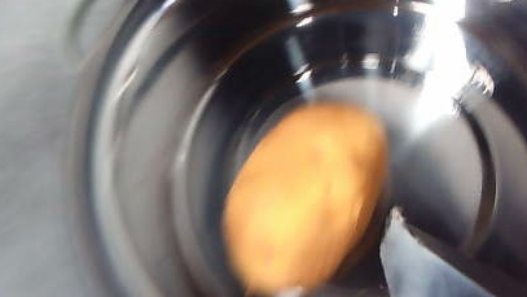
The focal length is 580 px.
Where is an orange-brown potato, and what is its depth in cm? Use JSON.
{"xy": [307, 195], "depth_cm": 24.9}
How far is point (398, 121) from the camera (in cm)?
31.5
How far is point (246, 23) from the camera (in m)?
0.307
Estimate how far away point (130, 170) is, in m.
0.271
